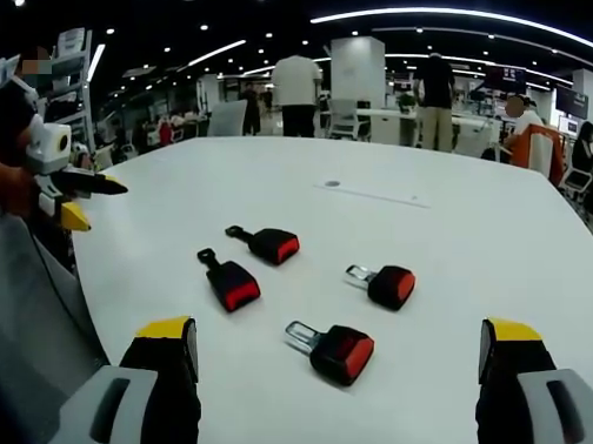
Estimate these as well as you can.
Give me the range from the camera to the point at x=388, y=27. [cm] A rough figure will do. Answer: 406
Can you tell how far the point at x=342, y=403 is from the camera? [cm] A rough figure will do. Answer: 17
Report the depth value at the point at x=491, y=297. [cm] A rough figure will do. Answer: 24
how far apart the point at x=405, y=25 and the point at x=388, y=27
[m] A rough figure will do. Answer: 0.41
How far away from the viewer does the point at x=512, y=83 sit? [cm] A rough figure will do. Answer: 189
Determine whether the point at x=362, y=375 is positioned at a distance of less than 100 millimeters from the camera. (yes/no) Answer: No
